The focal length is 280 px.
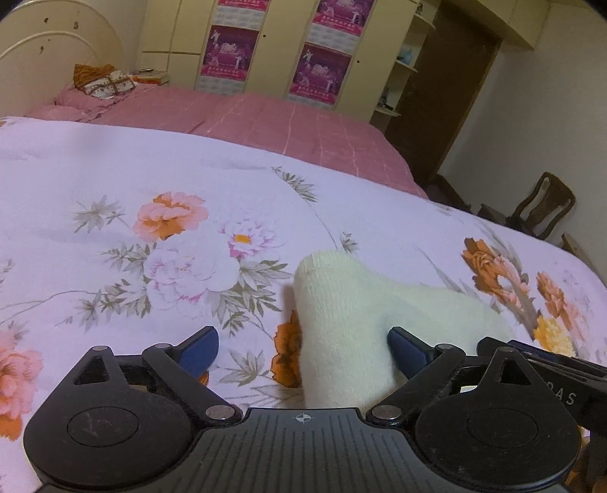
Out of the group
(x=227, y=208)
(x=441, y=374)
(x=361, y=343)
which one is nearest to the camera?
(x=441, y=374)

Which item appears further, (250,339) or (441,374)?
(250,339)

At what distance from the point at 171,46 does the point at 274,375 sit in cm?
243.7

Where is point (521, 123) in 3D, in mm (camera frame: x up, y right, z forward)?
(1317, 2040, 1839)

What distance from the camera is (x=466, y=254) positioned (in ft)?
0.924

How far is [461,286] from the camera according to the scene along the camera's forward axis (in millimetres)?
237

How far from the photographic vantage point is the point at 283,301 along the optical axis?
0.611 feet

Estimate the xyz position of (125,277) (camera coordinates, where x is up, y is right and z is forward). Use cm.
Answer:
(-0.9, -11.7, 16.1)

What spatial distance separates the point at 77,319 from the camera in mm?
130

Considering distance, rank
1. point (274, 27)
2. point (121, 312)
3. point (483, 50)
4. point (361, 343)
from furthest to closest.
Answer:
point (483, 50) > point (274, 27) > point (121, 312) > point (361, 343)

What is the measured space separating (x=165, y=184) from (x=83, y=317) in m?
0.139

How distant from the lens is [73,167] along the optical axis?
19.5 cm

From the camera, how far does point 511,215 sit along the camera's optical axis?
6.458ft

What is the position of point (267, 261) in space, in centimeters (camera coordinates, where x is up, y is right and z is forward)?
(0.2, -2.6, 20.3)

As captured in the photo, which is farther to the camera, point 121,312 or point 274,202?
point 274,202

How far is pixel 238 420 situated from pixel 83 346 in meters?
0.124

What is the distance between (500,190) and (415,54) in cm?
153.0

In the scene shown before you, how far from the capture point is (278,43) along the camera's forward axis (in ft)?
5.075

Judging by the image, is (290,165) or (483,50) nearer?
(290,165)

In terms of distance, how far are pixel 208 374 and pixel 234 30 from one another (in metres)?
2.238

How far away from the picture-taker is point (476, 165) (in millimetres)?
2496

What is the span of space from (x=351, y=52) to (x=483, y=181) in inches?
71.08

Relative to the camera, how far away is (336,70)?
1.679 m
